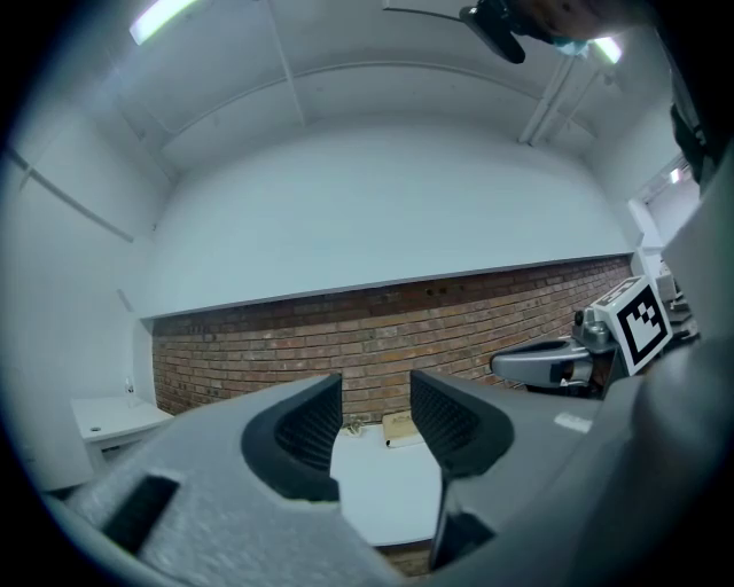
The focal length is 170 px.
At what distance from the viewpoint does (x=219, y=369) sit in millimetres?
823

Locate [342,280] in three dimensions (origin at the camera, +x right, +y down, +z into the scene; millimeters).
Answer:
(-130, -56, 788)

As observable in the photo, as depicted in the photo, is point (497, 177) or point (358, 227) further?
point (497, 177)

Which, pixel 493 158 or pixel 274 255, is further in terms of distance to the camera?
pixel 493 158

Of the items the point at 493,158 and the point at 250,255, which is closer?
the point at 250,255

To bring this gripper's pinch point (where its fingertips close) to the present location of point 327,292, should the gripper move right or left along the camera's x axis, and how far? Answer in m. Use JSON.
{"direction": "left", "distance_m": 0.216}

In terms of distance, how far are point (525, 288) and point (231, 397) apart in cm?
194.6

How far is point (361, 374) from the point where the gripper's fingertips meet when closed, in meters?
0.789

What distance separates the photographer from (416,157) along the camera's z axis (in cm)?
98.7

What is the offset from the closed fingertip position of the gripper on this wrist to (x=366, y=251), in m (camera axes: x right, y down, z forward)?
(-0.028, -0.250, 0.709)

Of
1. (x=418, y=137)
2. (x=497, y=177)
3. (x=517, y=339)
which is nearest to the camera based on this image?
(x=517, y=339)

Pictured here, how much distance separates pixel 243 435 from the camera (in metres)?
0.034

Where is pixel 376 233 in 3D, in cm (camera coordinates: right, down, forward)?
(3.1, -29.8, 84.3)

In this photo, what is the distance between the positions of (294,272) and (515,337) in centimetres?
127.2

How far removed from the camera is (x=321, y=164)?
1002mm

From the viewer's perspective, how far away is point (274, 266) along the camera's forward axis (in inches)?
32.40

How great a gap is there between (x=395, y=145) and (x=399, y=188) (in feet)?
1.573

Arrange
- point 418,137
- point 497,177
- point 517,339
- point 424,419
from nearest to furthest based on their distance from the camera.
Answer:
1. point 424,419
2. point 517,339
3. point 497,177
4. point 418,137

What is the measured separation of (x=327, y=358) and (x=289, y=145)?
64.76 inches

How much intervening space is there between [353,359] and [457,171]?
133.3 centimetres

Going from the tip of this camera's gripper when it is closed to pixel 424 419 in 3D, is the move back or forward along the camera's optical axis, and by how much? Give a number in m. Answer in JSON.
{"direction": "back", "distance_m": 0.041}

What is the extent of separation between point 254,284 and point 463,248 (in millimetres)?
1097

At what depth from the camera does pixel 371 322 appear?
877mm

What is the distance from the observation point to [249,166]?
1069 mm

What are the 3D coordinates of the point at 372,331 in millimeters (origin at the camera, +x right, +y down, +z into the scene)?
(8, 201, 865)

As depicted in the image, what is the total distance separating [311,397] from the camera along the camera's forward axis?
0.067 m

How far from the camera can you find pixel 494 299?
2.890 feet
